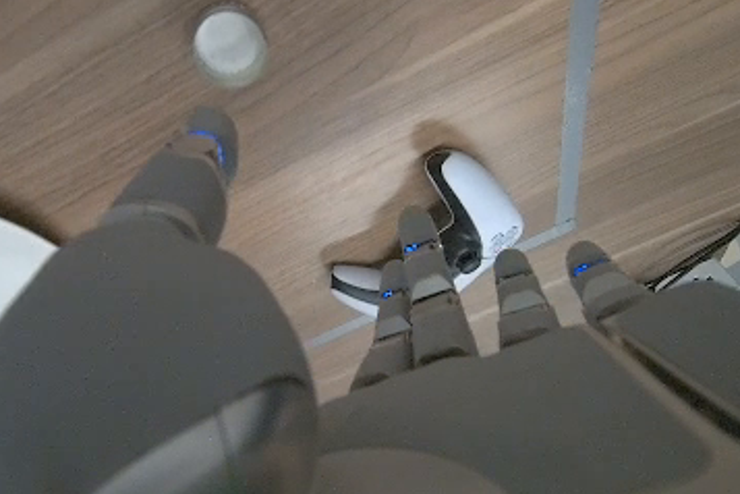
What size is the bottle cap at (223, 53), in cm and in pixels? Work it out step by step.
True size ≈ 3.8 cm
Endpoints: (205, 72), (256, 21)
Apparent size = sqrt((256 - 205)^2 + (72 - 21)^2) = 72 px
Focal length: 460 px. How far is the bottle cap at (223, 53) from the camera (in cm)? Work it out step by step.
Distance from the camera = focal length * true size / apparent size = 460 * 3.8 / 72 = 24.3 cm
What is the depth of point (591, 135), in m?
0.393
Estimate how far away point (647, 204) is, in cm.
49.4
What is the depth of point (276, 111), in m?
0.301
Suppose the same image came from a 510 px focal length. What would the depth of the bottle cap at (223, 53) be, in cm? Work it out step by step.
Distance from the camera = focal length * true size / apparent size = 510 * 3.8 / 72 = 26.9 cm
